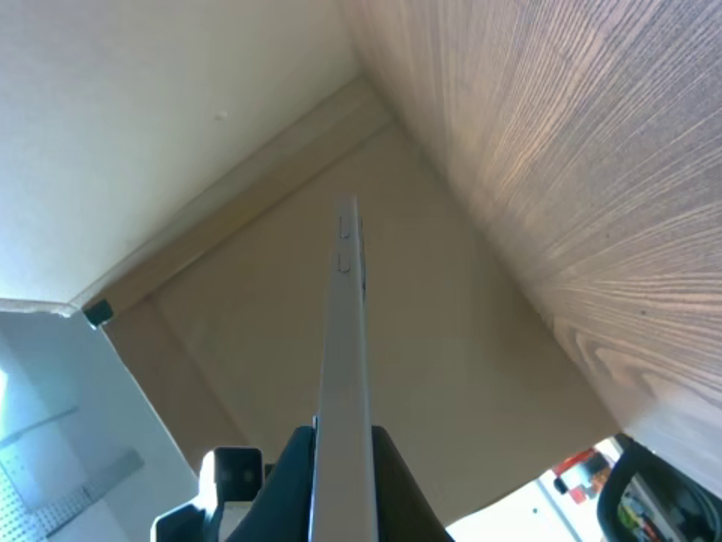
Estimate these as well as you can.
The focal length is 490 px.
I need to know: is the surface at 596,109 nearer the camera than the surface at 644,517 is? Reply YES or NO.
YES
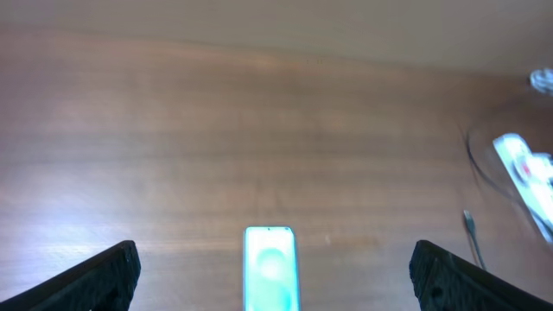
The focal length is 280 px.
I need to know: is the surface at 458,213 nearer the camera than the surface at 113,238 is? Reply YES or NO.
NO
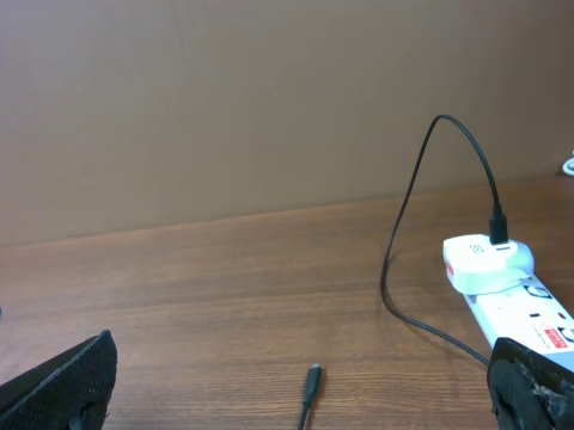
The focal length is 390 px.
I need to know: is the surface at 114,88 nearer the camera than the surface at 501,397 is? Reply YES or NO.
NO
